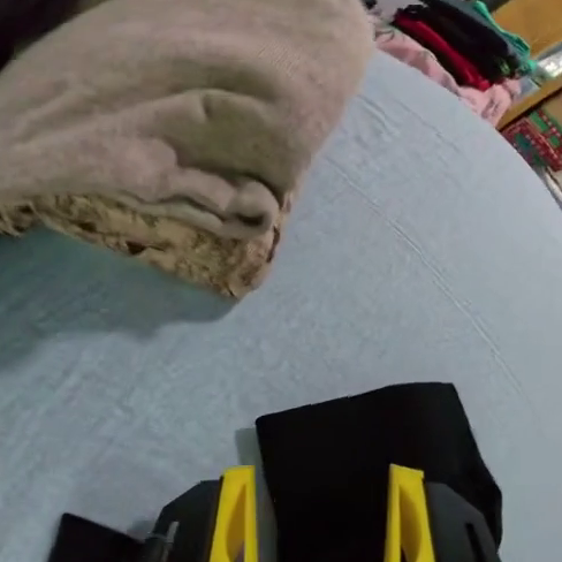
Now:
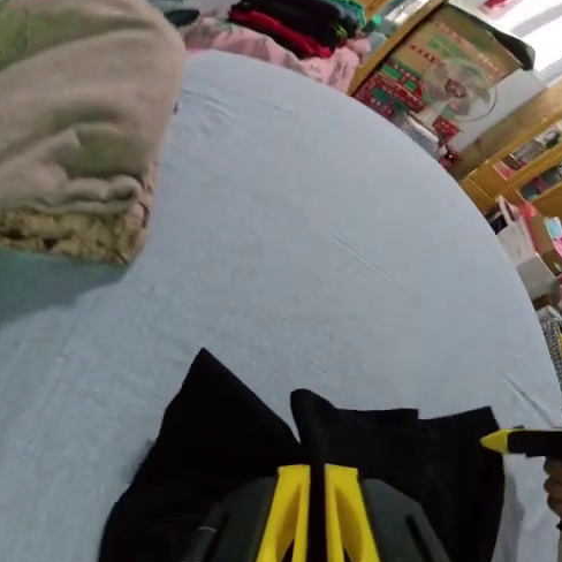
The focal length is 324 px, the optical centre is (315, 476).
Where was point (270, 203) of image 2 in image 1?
[415, 259]
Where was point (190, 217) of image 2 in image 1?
[323, 253]
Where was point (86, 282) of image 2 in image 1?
[175, 310]
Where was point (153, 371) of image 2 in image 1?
[233, 459]
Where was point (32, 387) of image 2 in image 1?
[80, 437]
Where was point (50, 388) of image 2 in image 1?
[101, 446]
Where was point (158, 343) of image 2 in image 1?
[246, 423]
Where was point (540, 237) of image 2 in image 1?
out of view
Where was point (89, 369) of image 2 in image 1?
[154, 435]
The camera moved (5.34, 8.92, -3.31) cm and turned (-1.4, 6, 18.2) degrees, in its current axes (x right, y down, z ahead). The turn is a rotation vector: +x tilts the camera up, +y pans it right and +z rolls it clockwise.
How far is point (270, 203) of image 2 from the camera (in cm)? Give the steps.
In image 1: (415, 259)
Lens distortion: too large to triangulate
Estimated depth ≈ 30.7 cm
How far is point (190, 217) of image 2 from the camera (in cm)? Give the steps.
In image 1: (323, 253)
Lens distortion: too large to triangulate
Estimated depth ≈ 25.9 cm
